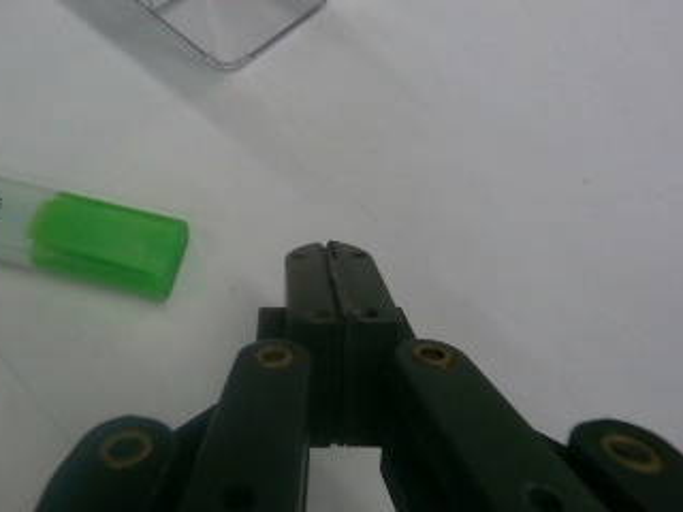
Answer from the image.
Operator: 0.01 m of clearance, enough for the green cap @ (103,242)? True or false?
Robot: False
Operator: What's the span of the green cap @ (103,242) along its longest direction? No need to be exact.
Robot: 4 cm
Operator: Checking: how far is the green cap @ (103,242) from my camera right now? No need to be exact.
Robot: 13 cm
